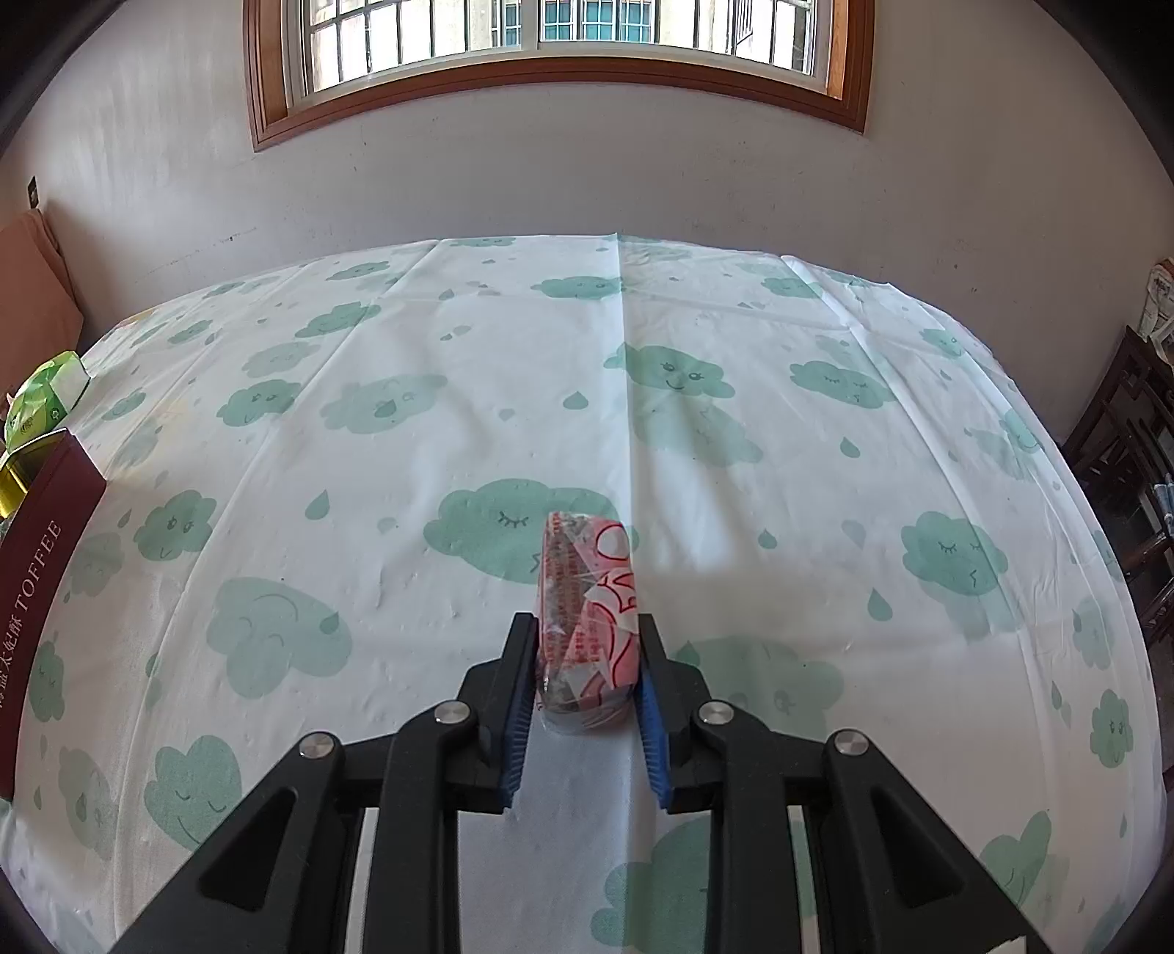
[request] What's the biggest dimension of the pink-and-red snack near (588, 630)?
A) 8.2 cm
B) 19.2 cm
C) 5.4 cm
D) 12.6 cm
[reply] C)
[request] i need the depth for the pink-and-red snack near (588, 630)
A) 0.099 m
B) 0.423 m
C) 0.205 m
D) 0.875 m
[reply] A)
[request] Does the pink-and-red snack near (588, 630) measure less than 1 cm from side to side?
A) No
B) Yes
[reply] A)
